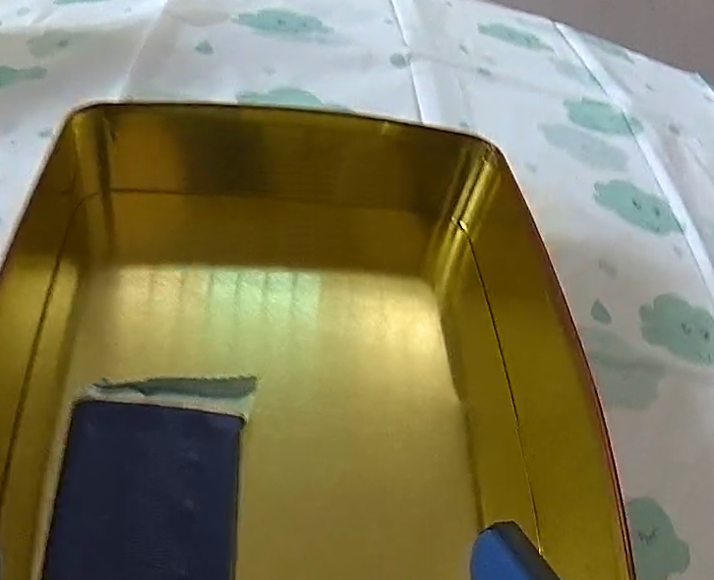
pixel 390,269 observed depth: 26 cm.
lens-to-pixel 686,141 distance: 43 cm.
farther from lens, pixel 495,356 or pixel 681,315: Pixel 681,315.
camera-to-pixel 144,472 distance: 16 cm.
lens-to-pixel 496,337 distance: 24 cm.
